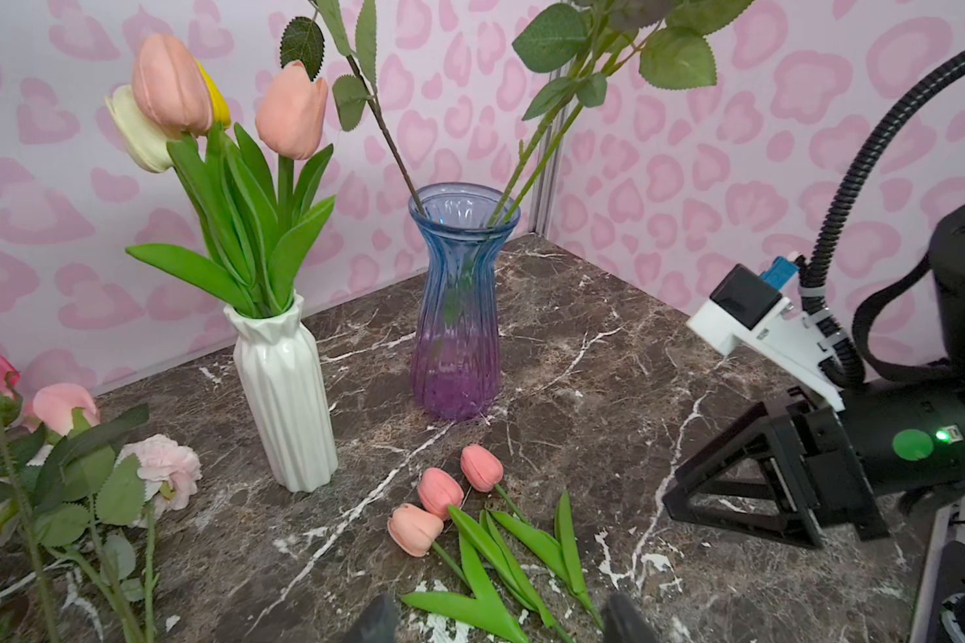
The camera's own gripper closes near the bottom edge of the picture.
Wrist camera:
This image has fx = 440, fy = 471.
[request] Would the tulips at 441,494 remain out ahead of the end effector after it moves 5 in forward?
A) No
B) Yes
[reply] B
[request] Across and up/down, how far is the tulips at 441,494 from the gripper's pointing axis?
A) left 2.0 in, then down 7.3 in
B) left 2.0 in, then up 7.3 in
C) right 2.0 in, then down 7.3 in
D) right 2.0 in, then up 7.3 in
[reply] A
